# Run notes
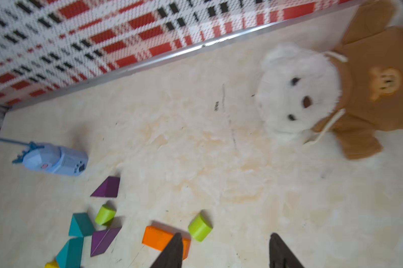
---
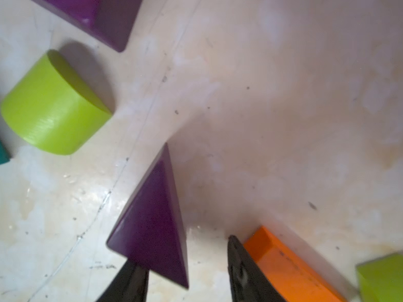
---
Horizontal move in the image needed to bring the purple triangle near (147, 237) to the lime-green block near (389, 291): right.
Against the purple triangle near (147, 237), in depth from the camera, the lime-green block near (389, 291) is farther.
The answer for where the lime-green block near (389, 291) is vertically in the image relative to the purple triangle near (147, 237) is down.
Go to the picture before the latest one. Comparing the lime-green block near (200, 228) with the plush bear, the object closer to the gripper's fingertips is the lime-green block.
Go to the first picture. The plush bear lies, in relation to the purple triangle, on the right side of it in the image.
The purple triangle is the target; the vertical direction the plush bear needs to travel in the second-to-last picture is down.
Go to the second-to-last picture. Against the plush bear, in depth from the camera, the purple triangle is farther.
